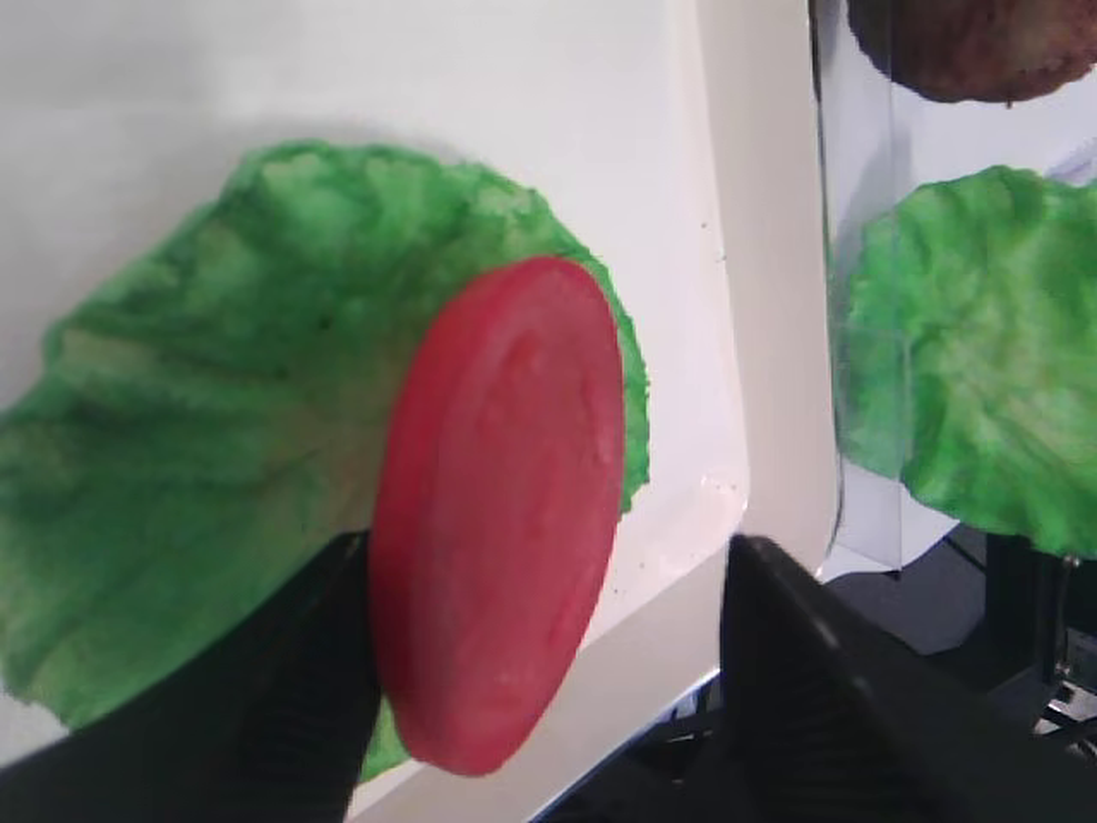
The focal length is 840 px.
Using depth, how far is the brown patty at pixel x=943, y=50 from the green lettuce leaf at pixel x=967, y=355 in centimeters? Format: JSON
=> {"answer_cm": 9.8}
